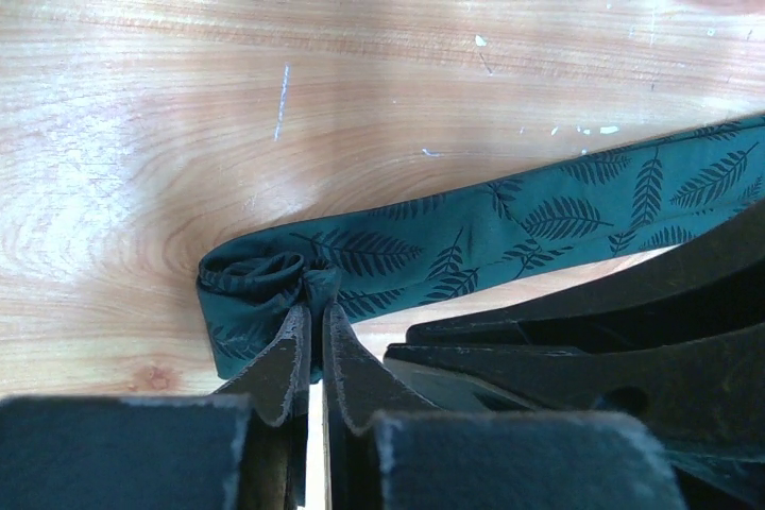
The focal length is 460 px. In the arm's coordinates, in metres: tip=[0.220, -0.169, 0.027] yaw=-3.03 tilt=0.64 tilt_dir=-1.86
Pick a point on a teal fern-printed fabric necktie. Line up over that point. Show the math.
Teal fern-printed fabric necktie: pixel (625, 201)
Going straight down, the gripper lands at: (303, 291)
Error right in the image ≈ 0.130 m
Error up in the image ≈ 0.031 m
Image right, in the arm's axes = (cos(yaw), sin(yaw)) = (cos(-3.03), sin(-3.03)) = (-0.994, -0.111)
Image up, in the arm's axes = (-sin(yaw), cos(yaw)) = (0.111, -0.994)
Move = error right × image right + error up × image up = 0.130 × (-0.994, -0.111) + 0.031 × (0.111, -0.994) = (-0.126, -0.045) m
Goal = tip + move = (0.220, -0.169) + (-0.126, -0.045) = (0.094, -0.214) m
Length of the move = √((-0.126)² + (-0.045)²) = 0.134 m
Lined up before moving (within 0.02 m)? 0.134 ≥ 0.02, so no
